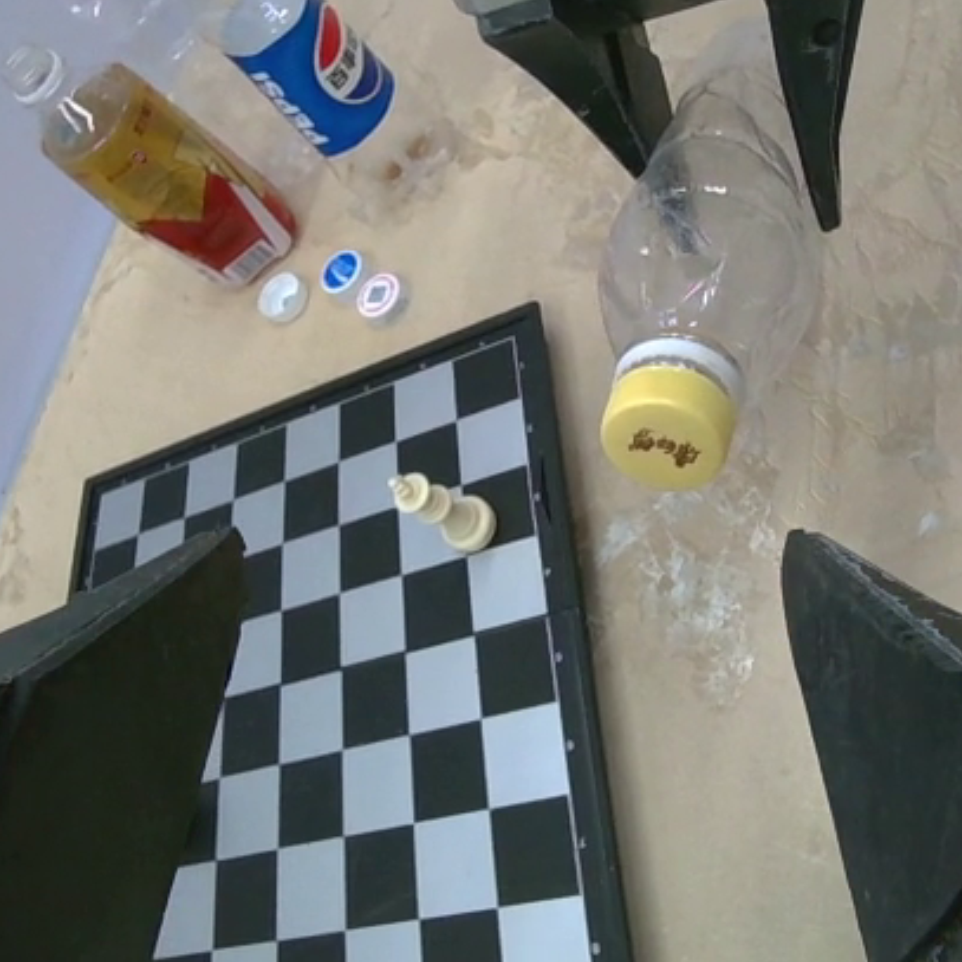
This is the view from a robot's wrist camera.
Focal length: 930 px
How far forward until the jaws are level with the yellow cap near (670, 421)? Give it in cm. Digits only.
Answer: 5.2
